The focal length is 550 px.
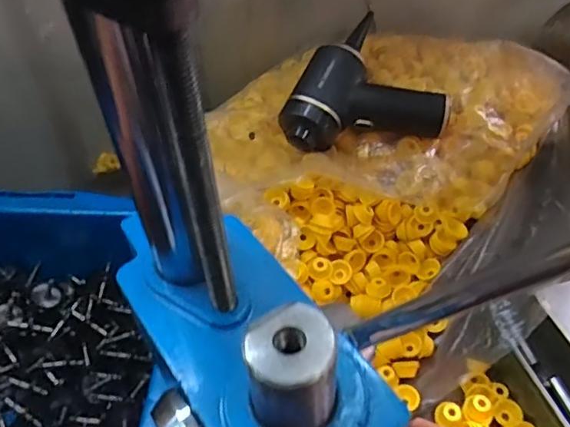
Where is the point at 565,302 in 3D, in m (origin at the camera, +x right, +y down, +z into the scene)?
(0.235, 0.075, 0.453)

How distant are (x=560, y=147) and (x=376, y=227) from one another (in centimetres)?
20.2

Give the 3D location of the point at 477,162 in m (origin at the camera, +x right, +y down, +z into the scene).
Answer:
(0.198, -0.052, 0.557)

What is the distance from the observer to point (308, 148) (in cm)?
53.9

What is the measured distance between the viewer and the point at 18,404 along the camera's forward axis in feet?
1.570

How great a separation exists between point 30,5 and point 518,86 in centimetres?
49.4

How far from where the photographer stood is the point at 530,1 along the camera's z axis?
664 millimetres

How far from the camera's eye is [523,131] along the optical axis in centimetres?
55.0

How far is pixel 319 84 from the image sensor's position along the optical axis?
51.9 cm

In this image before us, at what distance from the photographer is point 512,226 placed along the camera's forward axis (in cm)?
52.4

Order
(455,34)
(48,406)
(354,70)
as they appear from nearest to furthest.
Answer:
(48,406)
(354,70)
(455,34)

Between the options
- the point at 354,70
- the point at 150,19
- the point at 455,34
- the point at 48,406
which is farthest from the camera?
the point at 455,34

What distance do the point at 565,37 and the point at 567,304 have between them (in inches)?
13.65

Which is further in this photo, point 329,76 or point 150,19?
point 329,76

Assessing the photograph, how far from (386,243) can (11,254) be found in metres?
0.412

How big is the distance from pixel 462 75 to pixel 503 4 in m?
0.172

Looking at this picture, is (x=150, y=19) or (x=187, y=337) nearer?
(x=150, y=19)

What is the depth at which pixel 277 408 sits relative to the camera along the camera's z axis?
0.662 feet

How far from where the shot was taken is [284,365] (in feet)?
0.562

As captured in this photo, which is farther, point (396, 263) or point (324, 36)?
point (324, 36)

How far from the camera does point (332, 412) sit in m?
0.201

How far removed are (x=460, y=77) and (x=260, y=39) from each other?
0.231 m

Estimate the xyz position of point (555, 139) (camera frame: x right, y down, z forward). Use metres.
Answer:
(0.278, -0.076, 0.557)
